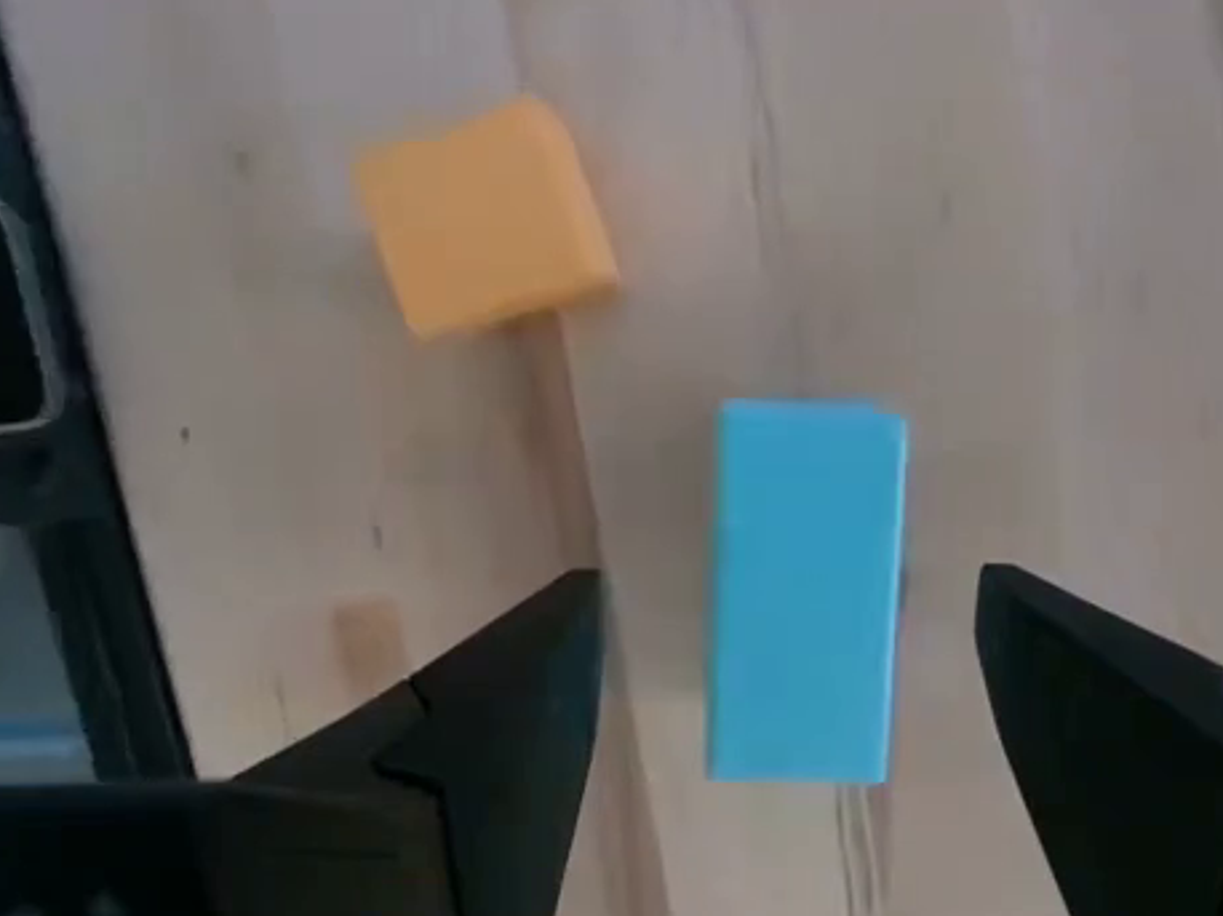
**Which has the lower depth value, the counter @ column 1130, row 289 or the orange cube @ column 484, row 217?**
Pretty sure it's the orange cube.

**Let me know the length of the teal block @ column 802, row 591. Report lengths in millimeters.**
My estimate is 61 mm.

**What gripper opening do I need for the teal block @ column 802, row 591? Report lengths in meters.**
Around 0.029 m, I'd say.

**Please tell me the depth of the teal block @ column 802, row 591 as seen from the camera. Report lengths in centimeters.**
Approximately 13.7 cm.

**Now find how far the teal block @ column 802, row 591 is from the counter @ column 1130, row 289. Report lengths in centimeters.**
8.2 cm

